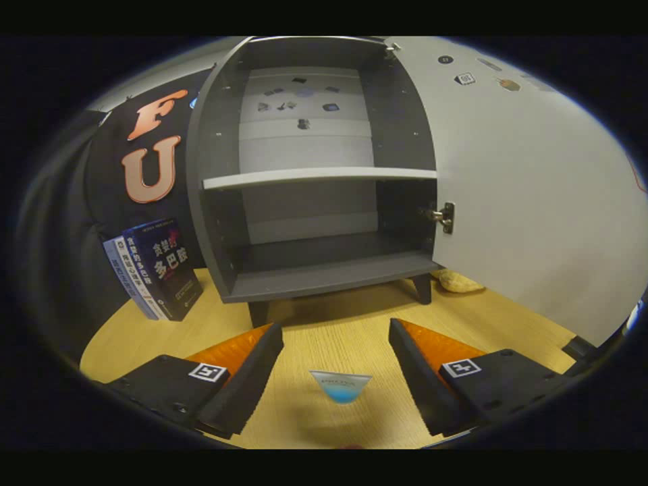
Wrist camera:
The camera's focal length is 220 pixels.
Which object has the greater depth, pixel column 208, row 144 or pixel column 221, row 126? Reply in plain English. In terms of distance to the camera, between pixel column 208, row 144 and pixel column 221, row 126 the larger belongs to pixel column 221, row 126.
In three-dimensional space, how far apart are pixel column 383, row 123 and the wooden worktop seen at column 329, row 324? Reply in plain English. Going straight from pixel column 383, row 123 to the wooden worktop seen at column 329, row 324 covers 56.2cm.
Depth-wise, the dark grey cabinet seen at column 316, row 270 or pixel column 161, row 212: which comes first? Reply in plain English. In this photo, of the dark grey cabinet seen at column 316, row 270 and pixel column 161, row 212, the one closer to the camera is the dark grey cabinet seen at column 316, row 270.
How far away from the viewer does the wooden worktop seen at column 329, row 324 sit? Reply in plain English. From the viewpoint of this photo, the wooden worktop seen at column 329, row 324 is 38.5cm away.
